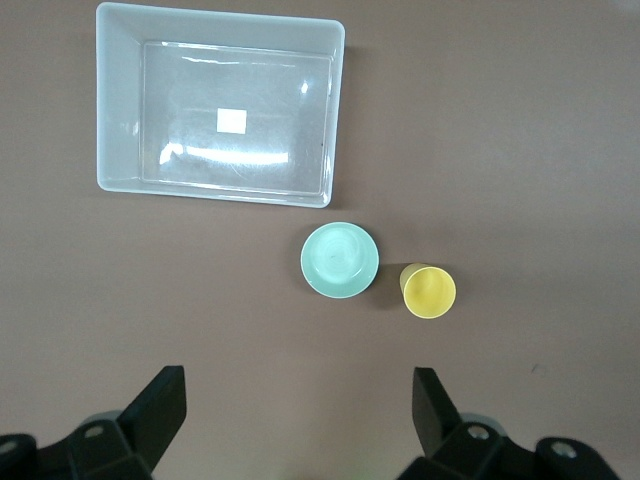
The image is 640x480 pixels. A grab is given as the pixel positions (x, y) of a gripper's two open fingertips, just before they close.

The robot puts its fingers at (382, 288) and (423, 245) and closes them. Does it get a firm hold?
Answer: No

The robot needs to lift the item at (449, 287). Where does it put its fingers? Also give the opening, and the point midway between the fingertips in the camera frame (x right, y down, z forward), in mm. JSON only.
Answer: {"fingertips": [[398, 301], [440, 264]], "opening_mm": 90, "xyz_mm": [155, 62, 622]}

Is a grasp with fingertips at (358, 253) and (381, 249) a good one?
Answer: Yes

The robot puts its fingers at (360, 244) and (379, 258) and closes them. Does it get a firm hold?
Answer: No

